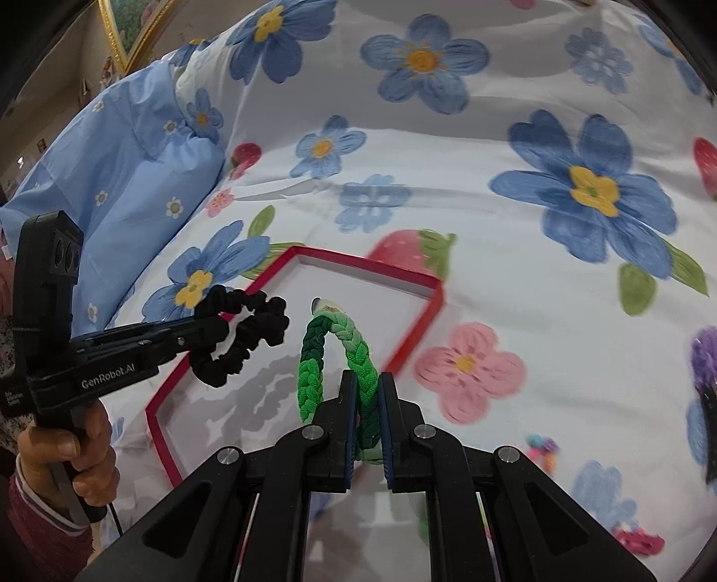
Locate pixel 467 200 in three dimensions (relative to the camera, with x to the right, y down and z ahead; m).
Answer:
(0.122, -0.126, 0.293)

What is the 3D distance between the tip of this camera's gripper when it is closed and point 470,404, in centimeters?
9.5

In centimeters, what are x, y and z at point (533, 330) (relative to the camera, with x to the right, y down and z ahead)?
(13.5, 1.8, 19.1)

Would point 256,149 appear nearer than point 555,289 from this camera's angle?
No

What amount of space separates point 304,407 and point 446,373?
4.70 inches

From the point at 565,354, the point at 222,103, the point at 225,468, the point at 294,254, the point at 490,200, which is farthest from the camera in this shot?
the point at 222,103

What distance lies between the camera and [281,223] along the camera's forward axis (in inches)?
15.89

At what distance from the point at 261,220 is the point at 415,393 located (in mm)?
375

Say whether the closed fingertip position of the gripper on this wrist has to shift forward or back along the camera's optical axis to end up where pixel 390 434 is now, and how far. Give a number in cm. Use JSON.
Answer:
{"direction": "back", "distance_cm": 5.3}

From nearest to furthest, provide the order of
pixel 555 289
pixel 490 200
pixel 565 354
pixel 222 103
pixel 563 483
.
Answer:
pixel 563 483, pixel 565 354, pixel 555 289, pixel 490 200, pixel 222 103

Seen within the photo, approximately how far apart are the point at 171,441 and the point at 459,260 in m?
0.359

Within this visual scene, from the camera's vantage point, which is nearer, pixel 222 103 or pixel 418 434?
pixel 418 434

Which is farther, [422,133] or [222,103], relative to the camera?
[222,103]

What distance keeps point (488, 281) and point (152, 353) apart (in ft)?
0.845

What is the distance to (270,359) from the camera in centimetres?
26.2

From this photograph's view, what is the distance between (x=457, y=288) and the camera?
9.45 inches

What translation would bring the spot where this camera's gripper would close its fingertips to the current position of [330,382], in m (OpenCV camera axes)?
(-0.029, 0.026, 0.095)

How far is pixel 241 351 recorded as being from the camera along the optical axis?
7.43 inches

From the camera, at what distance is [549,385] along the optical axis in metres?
0.161

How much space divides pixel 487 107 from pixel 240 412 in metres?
0.476

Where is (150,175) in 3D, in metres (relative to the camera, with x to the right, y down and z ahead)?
(-0.542, -0.335, 0.481)

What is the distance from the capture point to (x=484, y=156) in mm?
314

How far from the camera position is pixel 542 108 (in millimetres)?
242

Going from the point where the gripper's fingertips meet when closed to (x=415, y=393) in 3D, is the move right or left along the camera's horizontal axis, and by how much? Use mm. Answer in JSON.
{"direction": "right", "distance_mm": 37}

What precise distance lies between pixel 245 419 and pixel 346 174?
1.173 feet

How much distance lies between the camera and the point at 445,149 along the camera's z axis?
0.337 metres

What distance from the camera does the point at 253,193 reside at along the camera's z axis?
477 millimetres
